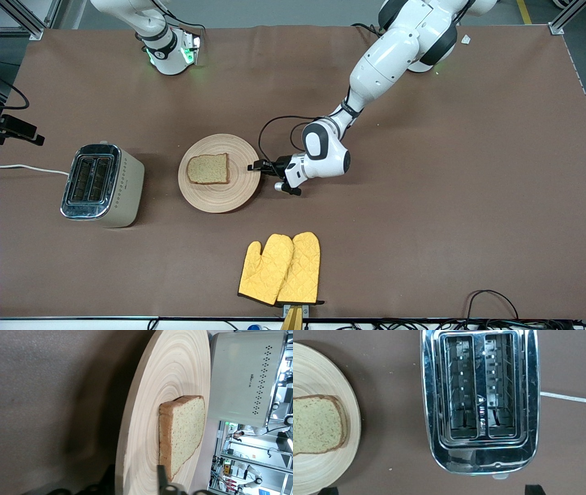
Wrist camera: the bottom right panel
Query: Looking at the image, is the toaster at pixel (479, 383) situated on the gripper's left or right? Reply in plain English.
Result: Should be right.
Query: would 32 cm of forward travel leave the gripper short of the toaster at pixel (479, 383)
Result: no
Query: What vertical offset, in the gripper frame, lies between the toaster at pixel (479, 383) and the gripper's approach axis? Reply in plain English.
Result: 2.2 cm up in the wrist view.
